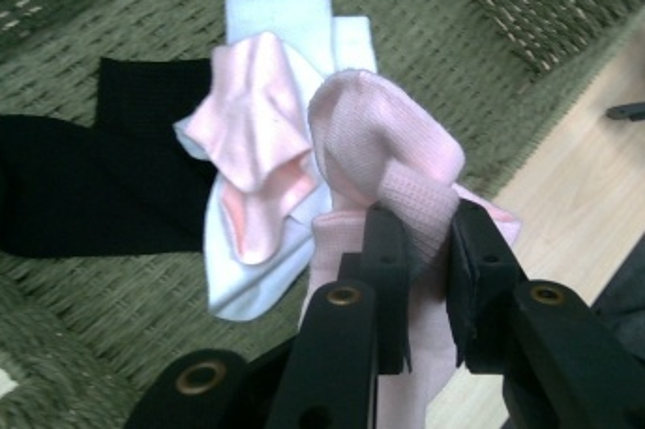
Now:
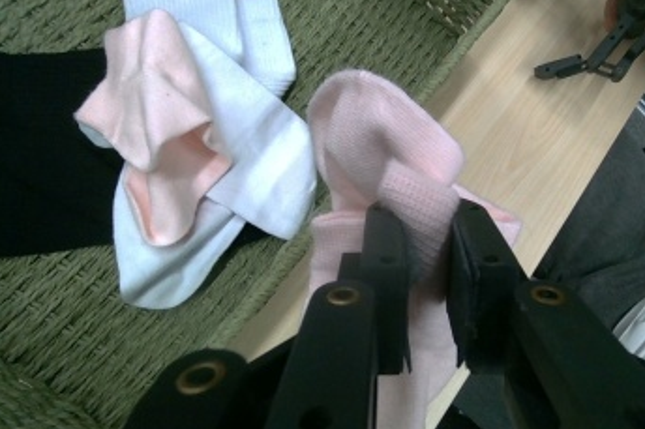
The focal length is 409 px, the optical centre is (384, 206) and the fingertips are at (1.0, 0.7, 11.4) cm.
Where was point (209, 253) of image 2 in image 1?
[284, 271]
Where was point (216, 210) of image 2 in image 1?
[298, 230]
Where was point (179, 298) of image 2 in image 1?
[255, 312]
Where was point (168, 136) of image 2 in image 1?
[276, 163]
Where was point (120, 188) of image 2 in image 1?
[214, 202]
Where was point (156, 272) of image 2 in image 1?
[241, 287]
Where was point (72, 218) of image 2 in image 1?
[160, 223]
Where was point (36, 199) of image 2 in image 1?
[133, 204]
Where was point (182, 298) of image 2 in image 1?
[258, 312]
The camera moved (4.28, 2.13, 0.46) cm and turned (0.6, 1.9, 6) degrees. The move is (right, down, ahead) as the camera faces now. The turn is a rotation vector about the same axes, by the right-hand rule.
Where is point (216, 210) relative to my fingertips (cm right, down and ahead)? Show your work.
Match in image 1: (298, 230)
Lens distortion: small
With the camera's turn undone = (298, 230) rotated by (-0.6, -1.9, -6) degrees = (287, 244)
Parallax in x = 287 − 216 = 71 px
Pixels from centre = 287 − 384 = -97 px
Depth = (focal length × move right − pixels from centre × move ahead) ÷ parallax = (409 × 4.28 − (-97) × 0.46) ÷ 71 = (1750.52 − (-44.62)) ÷ 71 = 1795.14 ÷ 71 = 25.3 cm
Right of the camera = (x − centre x) × depth ÷ focal length = (216 − 384) × 25.3 ÷ 409 = -10.4 cm
Down from the camera = (y − centre y) × depth ÷ focal length = (210 − 206) × 25.3 ÷ 409 = 0.2 cm
From the fingertips = (right, down, depth) − fingertips = (-10.4, 0.2, 25.3) − (1.0, 0.7, 11.4) = (-11.4, -0.5, 13.9) cm
Between the fingers? no
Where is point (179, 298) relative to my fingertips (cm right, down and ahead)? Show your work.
Match in image 1: (255, 312)
Lens distortion: small
With the camera's turn undone = (255, 312) rotated by (-0.6, -1.9, -6) degrees = (252, 332)
Parallax in x = 252 − 179 = 73 px
Pixels from centre = 252 − 384 = -132 px
Depth = (focal length × move right − pixels from centre × move ahead) ÷ parallax = (409 × 4.28 − (-132) × 0.46) ÷ 73 = (1750.52 − (-60.72)) ÷ 73 = 1811.24 ÷ 73 = 24.8 cm
Right of the camera ≈ -12.6 cm
Down from the camera ≈ 5.7 cm
From the fingertips = (right, down, depth) − fingertips = (-12.6, 5.7, 24.8) − (1.0, 0.7, 11.4) = (-13.6, 5.0, 13.4) cm
Between the fingers? no
